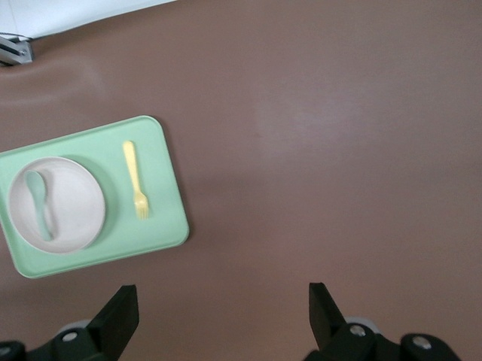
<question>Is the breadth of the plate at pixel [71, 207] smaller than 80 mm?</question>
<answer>no</answer>
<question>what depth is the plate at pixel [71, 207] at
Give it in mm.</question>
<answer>592</answer>
